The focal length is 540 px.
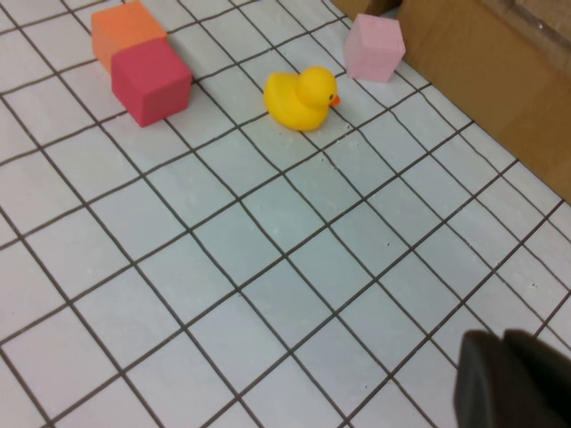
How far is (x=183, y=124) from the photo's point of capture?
1.217 feet

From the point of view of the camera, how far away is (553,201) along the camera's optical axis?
43.7 cm

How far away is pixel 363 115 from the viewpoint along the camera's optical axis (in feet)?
1.390

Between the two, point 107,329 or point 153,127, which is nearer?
point 107,329

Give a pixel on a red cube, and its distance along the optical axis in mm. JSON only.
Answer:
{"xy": [150, 80], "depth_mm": 339}

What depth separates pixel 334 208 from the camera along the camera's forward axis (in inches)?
14.62

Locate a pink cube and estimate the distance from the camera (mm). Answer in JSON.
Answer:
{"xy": [375, 46], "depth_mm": 414}

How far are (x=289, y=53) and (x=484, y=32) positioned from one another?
0.147 m

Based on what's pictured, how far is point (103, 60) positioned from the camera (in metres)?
0.372

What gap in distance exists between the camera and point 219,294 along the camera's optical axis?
0.317 metres

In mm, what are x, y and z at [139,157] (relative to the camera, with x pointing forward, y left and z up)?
(349, 92, 44)

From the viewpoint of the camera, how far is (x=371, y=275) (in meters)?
0.354

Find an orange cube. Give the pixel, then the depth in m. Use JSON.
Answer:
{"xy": [128, 30], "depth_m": 0.354}

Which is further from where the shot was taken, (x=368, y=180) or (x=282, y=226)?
(x=368, y=180)

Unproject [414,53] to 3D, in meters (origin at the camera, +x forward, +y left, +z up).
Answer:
(0.456, -0.110, 0.145)

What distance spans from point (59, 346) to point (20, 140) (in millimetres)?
133

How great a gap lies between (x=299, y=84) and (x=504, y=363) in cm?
30.7

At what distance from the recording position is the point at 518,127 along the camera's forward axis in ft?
1.407

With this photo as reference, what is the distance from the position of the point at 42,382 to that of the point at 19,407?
0.015m

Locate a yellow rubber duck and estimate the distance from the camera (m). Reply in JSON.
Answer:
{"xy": [302, 99], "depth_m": 0.378}

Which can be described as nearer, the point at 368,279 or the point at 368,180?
the point at 368,279
